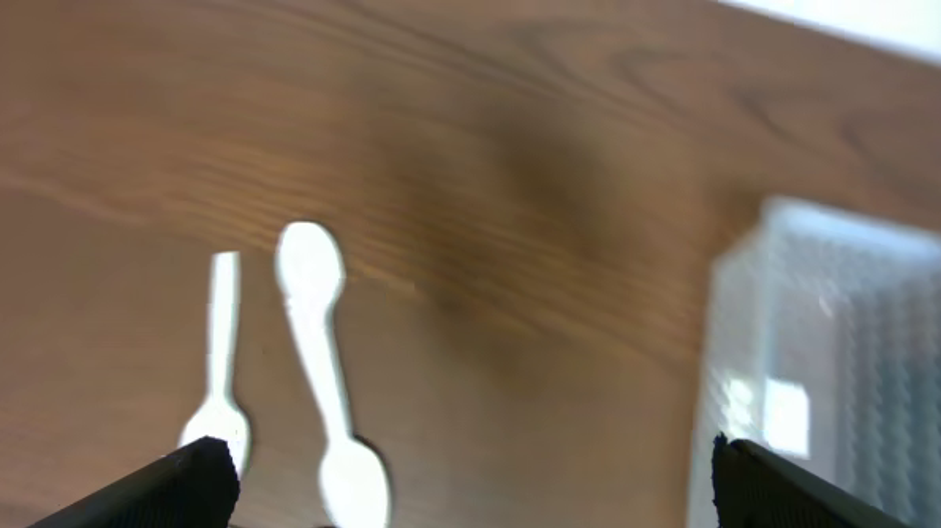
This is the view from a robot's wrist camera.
Fingertips to the white basket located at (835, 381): how far in cm? Number only. Answer: 38.7
Fingertips to the white spoon located at (309, 258): how far in cm? Number only. Answer: 29.3
